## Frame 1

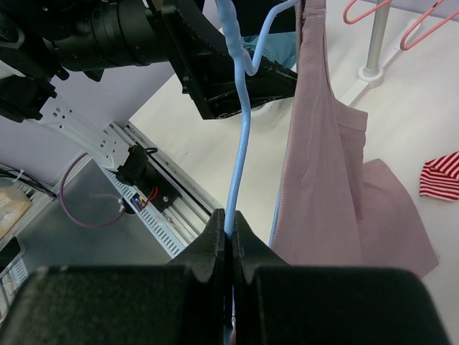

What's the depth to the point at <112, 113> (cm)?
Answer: Depth: 92.2 centimeters.
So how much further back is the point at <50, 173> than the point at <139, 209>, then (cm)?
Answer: Roughly 14.2 centimeters farther from the camera.
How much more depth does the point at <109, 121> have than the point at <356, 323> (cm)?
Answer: About 90.0 centimeters further away.
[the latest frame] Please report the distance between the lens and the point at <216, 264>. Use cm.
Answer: Roughly 7.6 centimeters from the viewpoint.
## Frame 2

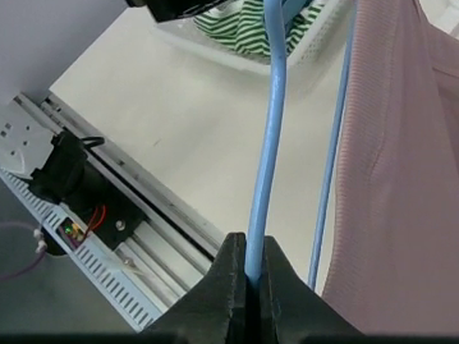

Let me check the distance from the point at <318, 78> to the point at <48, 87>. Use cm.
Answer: About 54.7 centimeters.
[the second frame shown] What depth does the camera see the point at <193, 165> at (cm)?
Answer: 73.5 centimeters from the camera.
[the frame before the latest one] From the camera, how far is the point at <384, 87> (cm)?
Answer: 65.5 centimeters, roughly.
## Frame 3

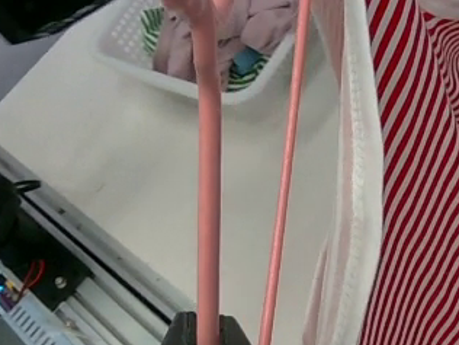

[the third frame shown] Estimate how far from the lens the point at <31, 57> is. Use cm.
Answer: That's 98.9 centimeters.
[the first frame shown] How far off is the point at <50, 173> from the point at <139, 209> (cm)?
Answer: ~37.5 centimeters
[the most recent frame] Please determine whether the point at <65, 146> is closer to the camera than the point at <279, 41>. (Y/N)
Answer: N
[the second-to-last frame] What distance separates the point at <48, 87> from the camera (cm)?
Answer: Its depth is about 98.6 centimeters.
